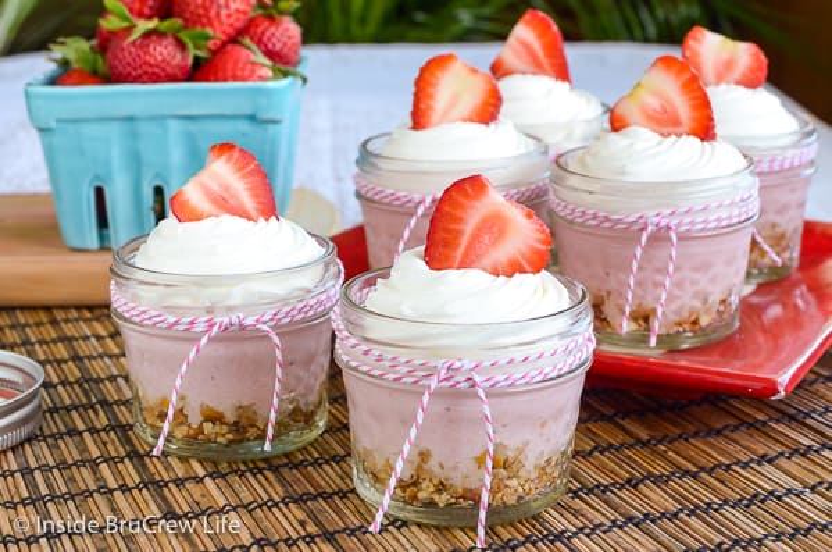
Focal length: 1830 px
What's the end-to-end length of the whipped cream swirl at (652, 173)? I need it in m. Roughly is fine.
0.07
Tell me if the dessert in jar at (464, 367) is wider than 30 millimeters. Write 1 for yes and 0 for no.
1
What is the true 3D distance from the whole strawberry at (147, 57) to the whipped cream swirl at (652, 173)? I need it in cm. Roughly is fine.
22
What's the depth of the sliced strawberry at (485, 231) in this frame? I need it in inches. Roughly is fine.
21
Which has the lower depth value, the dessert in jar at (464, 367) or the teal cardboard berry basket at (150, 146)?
dessert in jar
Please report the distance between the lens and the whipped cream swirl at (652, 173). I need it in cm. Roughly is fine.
61
